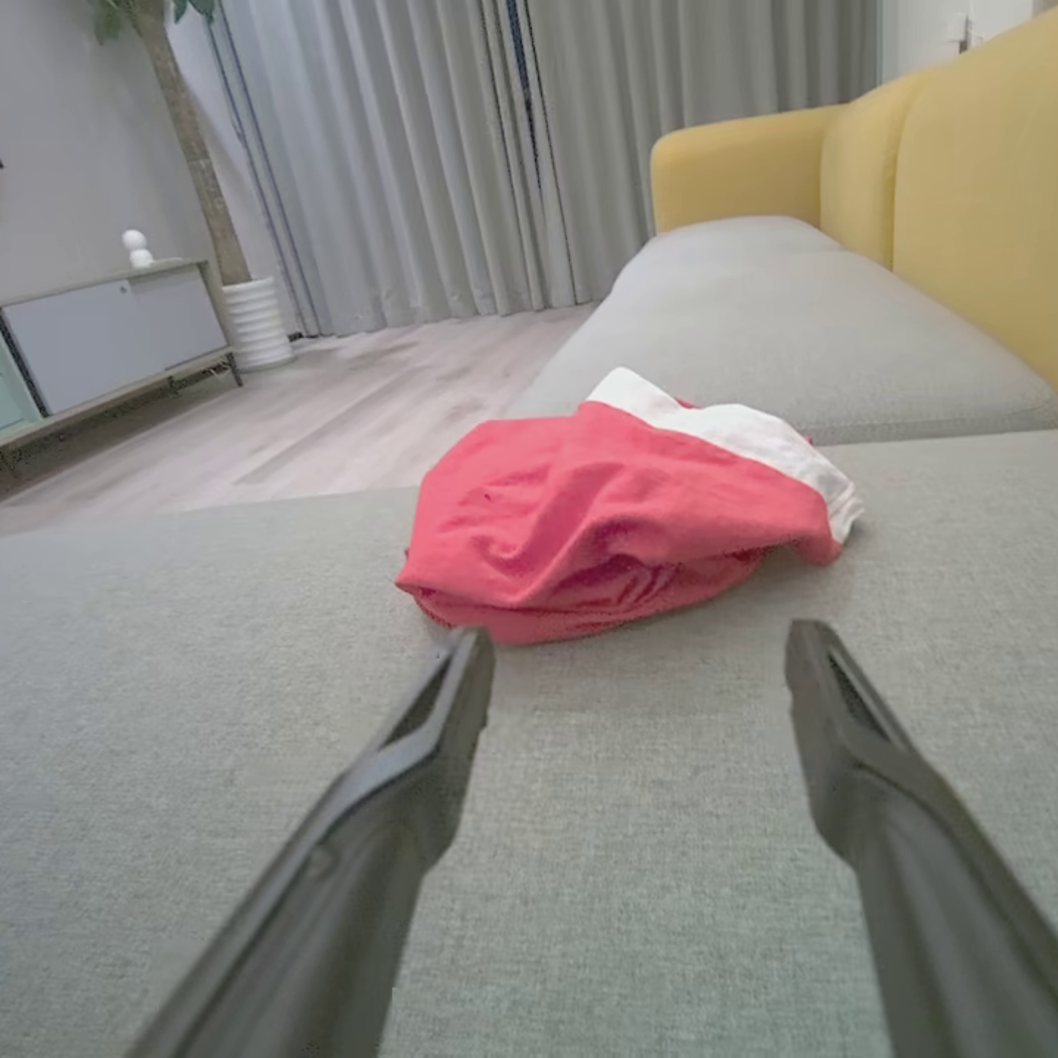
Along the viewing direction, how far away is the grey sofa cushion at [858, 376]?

665mm.

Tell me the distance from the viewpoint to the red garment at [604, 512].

251mm.

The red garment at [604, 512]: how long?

183mm.

